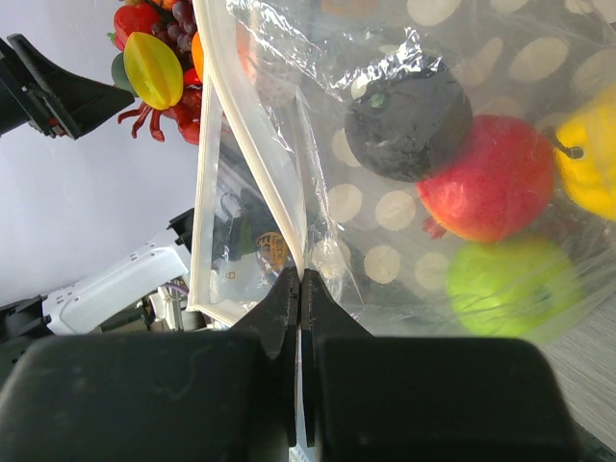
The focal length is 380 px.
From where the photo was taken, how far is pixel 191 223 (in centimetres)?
55.0

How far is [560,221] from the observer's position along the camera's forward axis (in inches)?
8.57

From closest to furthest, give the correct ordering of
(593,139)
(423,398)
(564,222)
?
(423,398), (593,139), (564,222)

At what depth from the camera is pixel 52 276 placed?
0.776 m

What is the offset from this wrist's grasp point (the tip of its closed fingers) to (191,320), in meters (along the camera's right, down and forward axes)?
(-0.458, 0.330, 1.312)

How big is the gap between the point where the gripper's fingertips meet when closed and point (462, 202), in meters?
0.109

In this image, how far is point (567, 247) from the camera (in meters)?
0.227

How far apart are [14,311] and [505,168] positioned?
0.579 meters

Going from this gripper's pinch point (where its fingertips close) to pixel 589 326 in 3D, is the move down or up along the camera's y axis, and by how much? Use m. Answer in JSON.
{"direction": "down", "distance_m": 0.047}

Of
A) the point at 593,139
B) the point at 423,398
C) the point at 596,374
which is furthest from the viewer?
the point at 596,374

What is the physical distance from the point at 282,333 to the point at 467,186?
158mm

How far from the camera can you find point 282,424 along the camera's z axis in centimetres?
6.8

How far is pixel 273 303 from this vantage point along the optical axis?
0.102m

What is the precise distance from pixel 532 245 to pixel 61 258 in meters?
0.846

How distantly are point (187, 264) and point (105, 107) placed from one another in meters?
0.229

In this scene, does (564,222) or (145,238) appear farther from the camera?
(145,238)

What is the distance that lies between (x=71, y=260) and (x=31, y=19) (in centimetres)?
44.3

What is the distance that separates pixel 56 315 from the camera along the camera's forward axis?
47.0cm

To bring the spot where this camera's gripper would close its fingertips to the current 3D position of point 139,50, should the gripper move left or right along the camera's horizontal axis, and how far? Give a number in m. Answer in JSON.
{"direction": "left", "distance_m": 0.206}

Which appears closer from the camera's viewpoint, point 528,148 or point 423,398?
point 423,398

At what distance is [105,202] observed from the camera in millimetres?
767

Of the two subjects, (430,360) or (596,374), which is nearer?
(430,360)

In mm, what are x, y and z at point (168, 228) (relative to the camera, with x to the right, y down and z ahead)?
(-212, -3, 566)

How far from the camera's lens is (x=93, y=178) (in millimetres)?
732

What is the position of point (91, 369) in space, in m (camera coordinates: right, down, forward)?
(-0.019, 0.012, 0.033)

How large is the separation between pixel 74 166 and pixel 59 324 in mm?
355

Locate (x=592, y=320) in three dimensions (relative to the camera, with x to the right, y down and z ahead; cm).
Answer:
(19.0, 6.1, 25.1)
